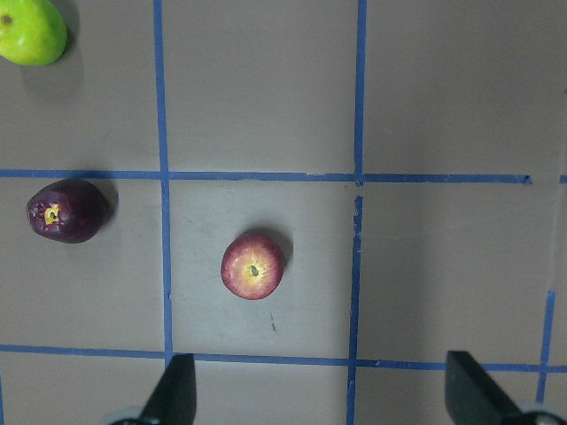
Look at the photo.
Find a red apple and give the pixel.
Answer: x=252, y=266
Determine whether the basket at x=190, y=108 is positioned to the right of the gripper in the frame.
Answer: I don't see the basket anywhere in the frame.
Point to a dark purple apple, then give the depth in inches.
Answer: x=66, y=210, 17.5in
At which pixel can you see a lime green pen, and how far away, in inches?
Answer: The camera can't see the lime green pen from here.
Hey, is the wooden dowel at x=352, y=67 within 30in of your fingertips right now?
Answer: I can't answer that: there isn't a wooden dowel in the photo.
